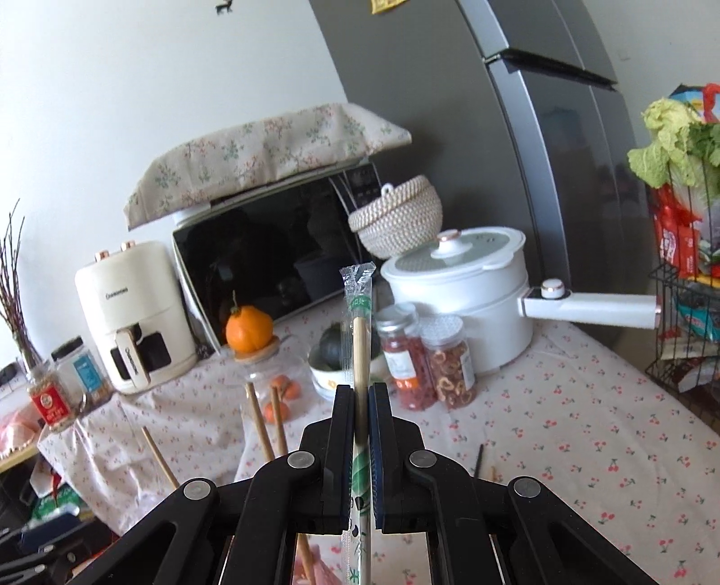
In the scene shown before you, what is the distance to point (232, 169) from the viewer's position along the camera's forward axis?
0.546m

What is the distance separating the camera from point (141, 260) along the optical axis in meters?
0.568

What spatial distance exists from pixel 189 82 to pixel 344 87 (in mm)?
509

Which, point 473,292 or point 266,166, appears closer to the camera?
point 473,292

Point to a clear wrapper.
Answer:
[359,333]

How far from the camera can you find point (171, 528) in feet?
0.169

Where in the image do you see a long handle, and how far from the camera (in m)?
[600,308], 0.349 m

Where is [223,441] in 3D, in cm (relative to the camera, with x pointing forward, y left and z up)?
(63.8, 30.3, -30.6)

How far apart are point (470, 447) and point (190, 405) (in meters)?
0.557

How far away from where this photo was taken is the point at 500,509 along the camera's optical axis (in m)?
0.063

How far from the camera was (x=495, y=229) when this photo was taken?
0.550 m

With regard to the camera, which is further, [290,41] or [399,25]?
[290,41]

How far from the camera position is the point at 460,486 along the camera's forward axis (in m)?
0.067

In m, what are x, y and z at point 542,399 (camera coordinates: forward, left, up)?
(0.385, -0.244, -0.131)

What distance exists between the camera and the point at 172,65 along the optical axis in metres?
0.699

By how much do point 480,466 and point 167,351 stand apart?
0.613 m

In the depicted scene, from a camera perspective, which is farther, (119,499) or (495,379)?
(119,499)

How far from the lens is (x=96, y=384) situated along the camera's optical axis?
1.775 feet

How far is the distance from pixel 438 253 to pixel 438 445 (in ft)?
0.941
